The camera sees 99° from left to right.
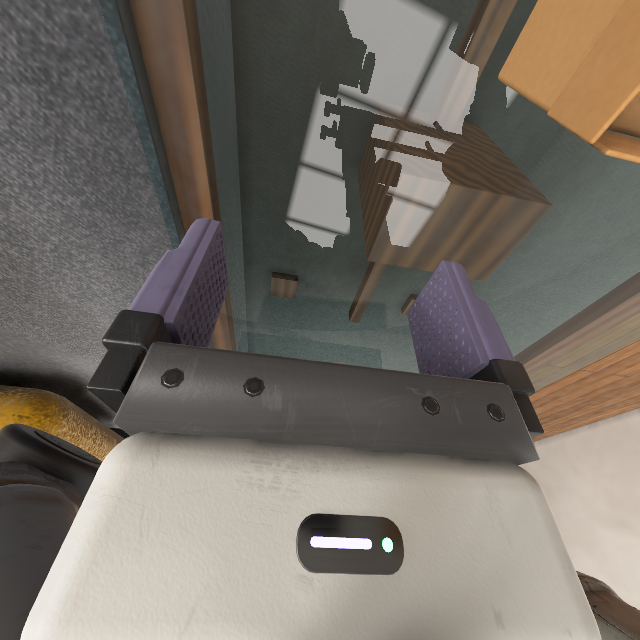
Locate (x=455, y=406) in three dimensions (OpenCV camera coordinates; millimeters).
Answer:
(34, 22, 68)

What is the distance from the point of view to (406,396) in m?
0.068

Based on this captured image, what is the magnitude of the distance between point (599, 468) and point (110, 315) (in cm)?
331.6

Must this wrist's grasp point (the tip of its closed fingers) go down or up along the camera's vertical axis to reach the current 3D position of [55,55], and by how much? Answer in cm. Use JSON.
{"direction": "up", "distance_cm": 23.0}

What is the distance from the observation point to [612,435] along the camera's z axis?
2.106 meters

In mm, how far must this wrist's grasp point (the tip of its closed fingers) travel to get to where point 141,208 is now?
383

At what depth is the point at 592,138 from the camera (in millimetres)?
145

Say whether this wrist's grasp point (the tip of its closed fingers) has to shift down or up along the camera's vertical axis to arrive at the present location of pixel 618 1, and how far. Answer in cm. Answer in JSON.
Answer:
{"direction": "up", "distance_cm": 14.7}

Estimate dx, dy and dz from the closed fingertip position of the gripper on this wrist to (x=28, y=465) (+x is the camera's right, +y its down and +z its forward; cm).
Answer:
(-21.7, 12.9, 7.0)

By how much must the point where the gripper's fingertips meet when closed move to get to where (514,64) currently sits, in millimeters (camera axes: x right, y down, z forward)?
(151, -181, 87)

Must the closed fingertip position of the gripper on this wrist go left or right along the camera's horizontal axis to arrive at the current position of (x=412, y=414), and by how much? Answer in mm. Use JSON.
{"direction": "right", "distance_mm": 18}

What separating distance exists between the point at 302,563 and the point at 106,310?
0.688m

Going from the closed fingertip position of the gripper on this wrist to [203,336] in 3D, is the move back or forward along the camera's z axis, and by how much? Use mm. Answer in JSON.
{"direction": "back", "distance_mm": 23}

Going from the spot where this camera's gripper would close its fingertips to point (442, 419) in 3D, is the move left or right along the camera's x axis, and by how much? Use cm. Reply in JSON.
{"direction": "right", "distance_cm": 2.6}

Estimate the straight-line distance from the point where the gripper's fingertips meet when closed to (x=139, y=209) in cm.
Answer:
38.6

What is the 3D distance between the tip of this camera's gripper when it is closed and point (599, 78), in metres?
0.182

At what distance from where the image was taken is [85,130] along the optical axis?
30.8 cm

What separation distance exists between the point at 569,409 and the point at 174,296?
2.822m

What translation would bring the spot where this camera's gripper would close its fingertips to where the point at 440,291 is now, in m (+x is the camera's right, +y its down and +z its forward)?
(0.048, 0.010, -0.011)

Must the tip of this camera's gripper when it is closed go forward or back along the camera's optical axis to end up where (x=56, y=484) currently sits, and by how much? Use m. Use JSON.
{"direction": "forward", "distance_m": 0.061}
